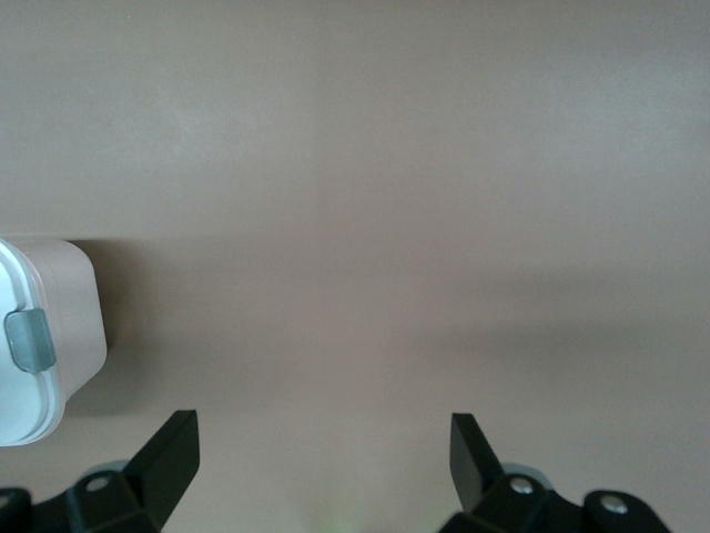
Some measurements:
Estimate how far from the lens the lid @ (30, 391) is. 44.5 centimetres
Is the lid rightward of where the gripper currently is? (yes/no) No
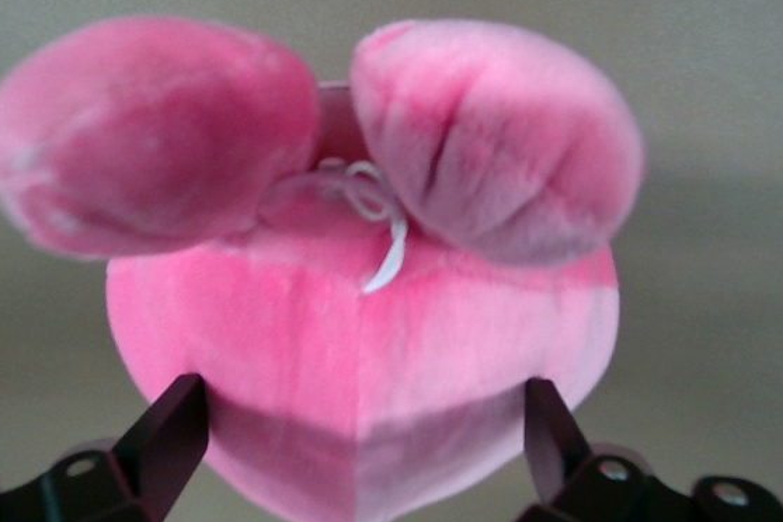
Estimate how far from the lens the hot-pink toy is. 12.0 centimetres
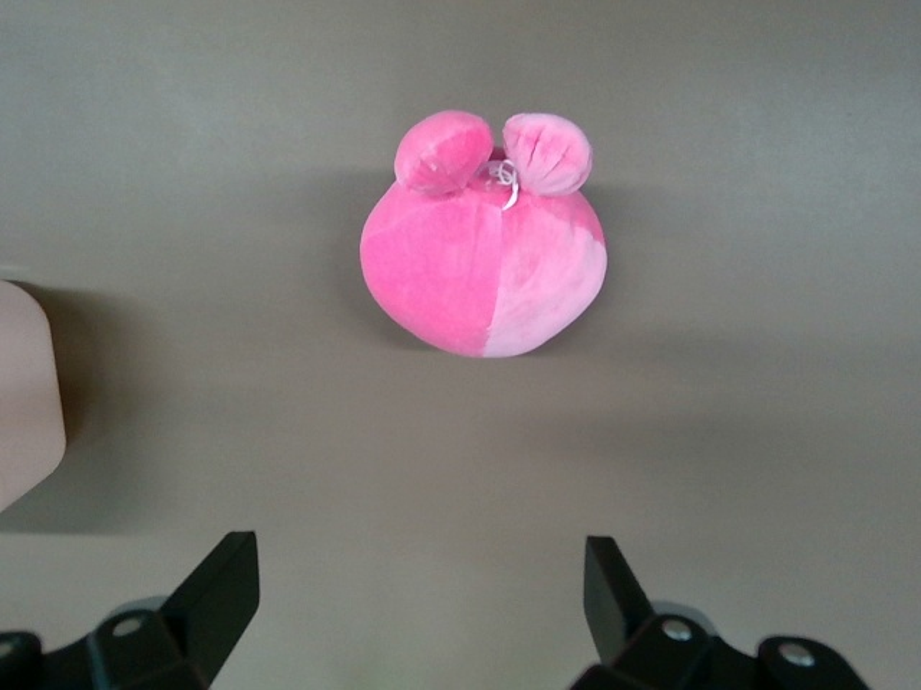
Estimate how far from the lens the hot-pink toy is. 35.2 centimetres
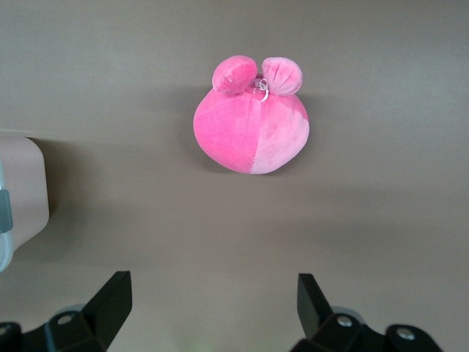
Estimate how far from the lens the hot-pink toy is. 38.9 centimetres
